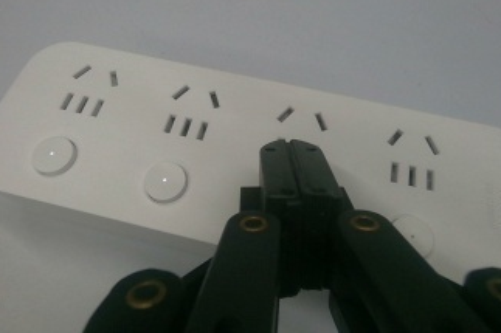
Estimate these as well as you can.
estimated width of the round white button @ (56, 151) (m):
0.015
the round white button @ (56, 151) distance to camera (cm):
11.9
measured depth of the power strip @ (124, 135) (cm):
12.4
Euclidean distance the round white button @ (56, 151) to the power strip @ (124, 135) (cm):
2.4
